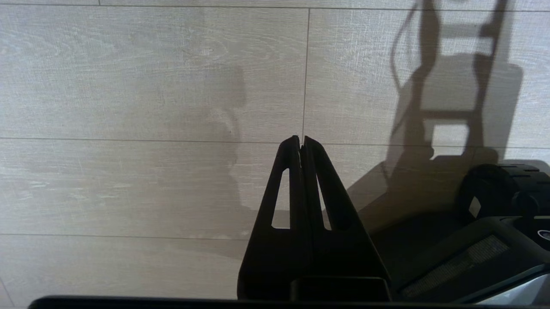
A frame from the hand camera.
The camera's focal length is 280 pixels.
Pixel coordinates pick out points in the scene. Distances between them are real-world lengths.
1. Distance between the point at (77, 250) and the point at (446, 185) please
Around 71 centimetres.
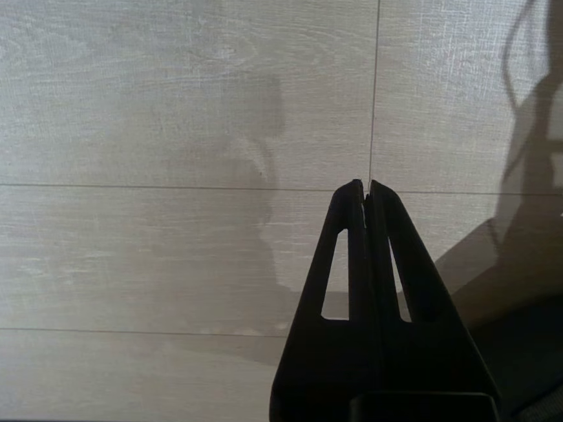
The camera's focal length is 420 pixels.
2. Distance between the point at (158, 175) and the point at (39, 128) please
Around 13 centimetres.
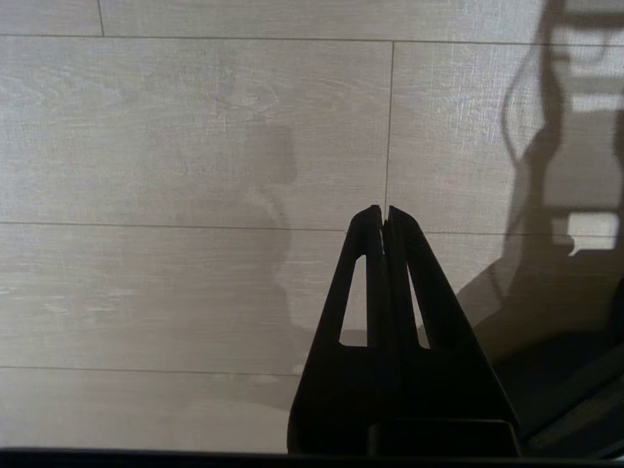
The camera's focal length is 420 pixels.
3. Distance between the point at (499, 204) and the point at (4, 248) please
Around 57 centimetres.
